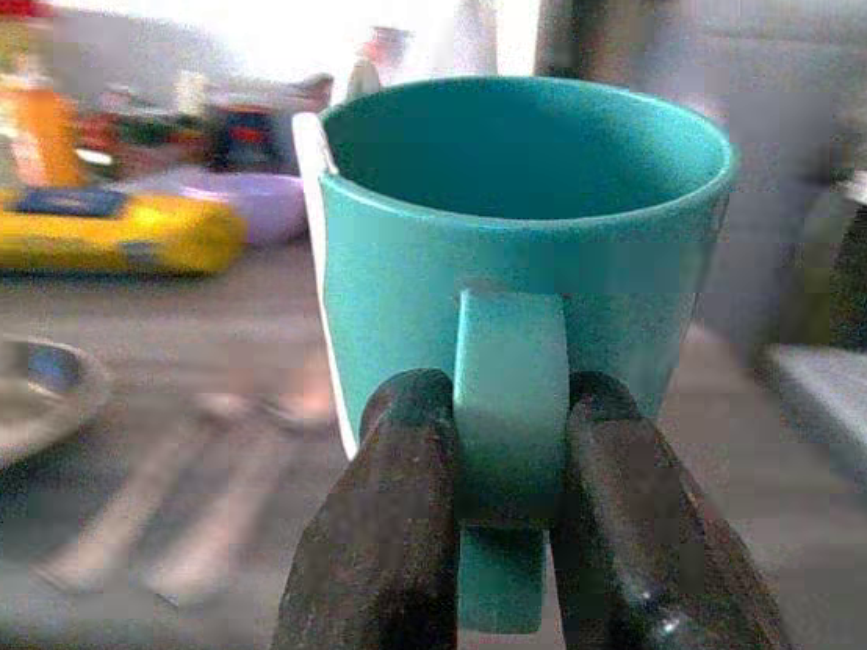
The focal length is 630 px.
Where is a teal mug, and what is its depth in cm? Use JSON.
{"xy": [514, 231], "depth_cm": 8.6}
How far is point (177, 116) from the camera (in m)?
0.73
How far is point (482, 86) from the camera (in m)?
0.15
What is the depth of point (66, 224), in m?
0.53
